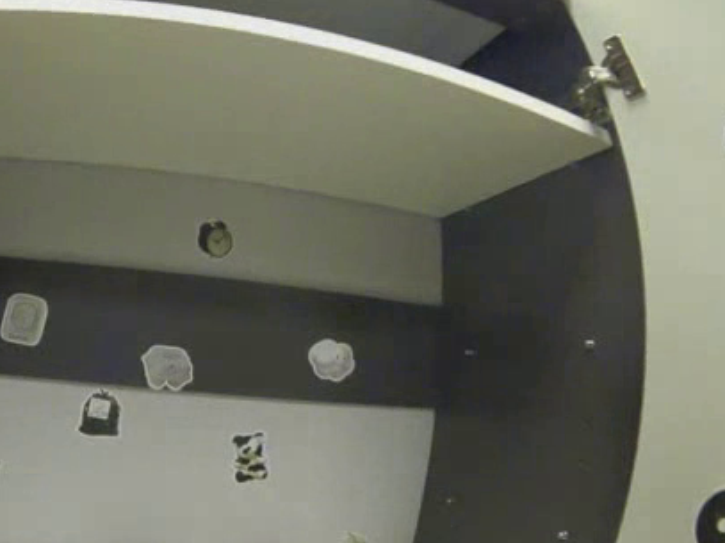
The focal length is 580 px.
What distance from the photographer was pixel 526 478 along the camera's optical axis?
459mm

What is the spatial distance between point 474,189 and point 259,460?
0.367 meters

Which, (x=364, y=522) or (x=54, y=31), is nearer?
(x=54, y=31)

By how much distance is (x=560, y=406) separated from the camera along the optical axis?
44.7cm

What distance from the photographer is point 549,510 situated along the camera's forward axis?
42.0 cm

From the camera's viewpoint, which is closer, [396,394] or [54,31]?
[54,31]

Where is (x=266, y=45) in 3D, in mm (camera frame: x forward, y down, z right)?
(345, -166, -47)

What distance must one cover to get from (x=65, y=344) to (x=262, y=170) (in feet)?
0.873

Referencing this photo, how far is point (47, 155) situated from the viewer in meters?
0.477

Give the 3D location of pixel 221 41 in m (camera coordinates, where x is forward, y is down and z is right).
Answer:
(0.338, -0.170, -0.075)

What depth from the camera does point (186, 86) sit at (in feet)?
1.269

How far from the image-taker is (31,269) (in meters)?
0.448

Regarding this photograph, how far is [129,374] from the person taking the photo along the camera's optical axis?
47.0 cm

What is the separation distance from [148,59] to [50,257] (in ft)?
0.785

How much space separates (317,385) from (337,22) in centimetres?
42.0

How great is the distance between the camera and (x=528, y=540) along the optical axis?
42.9 cm

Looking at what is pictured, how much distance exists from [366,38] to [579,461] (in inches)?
19.36

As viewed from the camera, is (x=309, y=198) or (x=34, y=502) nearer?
(x=34, y=502)

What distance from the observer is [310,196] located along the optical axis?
59.4 centimetres

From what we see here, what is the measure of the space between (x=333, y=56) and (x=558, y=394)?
33.0 centimetres

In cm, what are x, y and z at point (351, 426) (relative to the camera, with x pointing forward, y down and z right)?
(56.3, 17.4, -0.5)
